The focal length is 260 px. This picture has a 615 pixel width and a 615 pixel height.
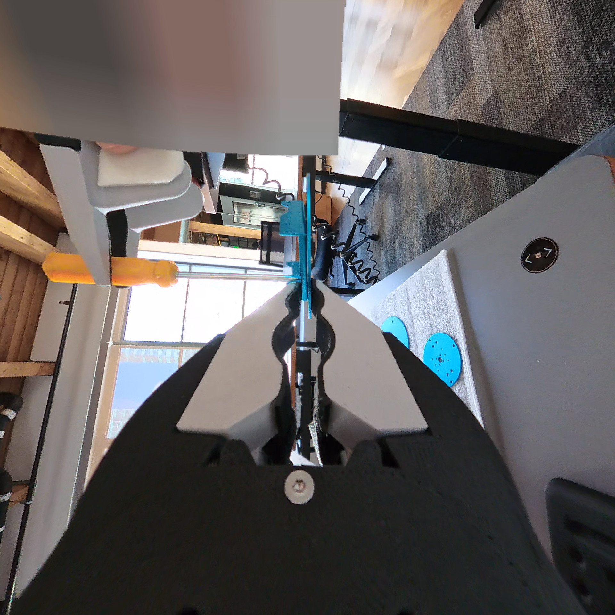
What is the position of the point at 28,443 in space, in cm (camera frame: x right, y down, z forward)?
(-297.2, 145.4, 275.3)

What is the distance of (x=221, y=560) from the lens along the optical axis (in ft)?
0.14

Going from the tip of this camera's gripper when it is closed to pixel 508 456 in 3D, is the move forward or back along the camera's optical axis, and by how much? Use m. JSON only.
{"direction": "forward", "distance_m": 0.124}

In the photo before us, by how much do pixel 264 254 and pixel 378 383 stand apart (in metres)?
2.69

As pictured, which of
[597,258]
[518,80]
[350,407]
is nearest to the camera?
[350,407]

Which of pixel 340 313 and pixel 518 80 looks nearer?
pixel 340 313

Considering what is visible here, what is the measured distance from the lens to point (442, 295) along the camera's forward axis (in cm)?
39.0

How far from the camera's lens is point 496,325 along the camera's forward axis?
302mm

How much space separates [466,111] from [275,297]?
174.1cm

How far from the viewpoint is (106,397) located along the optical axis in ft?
10.41

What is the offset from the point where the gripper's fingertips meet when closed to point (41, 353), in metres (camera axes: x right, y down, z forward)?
(-3.036, 0.542, 2.789)

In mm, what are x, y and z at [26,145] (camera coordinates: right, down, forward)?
(-2950, -1703, 2708)

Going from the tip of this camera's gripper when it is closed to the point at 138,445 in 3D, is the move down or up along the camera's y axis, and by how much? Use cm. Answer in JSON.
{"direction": "down", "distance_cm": 4.7}

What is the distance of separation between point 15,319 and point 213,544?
4.06m

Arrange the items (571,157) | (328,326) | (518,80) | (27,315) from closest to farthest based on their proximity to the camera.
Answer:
(328,326)
(571,157)
(518,80)
(27,315)

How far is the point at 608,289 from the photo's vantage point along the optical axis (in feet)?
0.68

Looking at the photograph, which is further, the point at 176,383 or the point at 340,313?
the point at 340,313

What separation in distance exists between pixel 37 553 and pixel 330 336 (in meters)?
4.46

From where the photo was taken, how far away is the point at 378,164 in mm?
2279

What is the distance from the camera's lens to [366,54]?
2.69 meters

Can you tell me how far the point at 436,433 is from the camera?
6.3 centimetres

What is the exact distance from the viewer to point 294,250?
1754 millimetres

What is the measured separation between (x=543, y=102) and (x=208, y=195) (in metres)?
1.26

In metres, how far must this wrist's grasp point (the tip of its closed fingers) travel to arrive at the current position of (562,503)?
0.28

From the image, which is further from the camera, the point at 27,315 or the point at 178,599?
the point at 27,315

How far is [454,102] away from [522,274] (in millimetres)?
1640

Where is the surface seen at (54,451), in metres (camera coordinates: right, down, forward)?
(-2.732, 1.552, 2.788)
